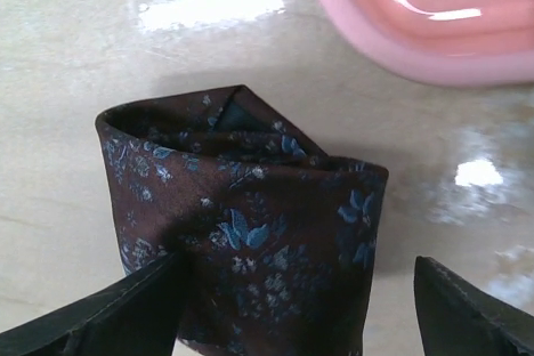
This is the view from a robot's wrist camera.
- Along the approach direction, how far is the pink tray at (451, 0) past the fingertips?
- 2.6 inches.
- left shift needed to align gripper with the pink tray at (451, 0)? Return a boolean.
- false
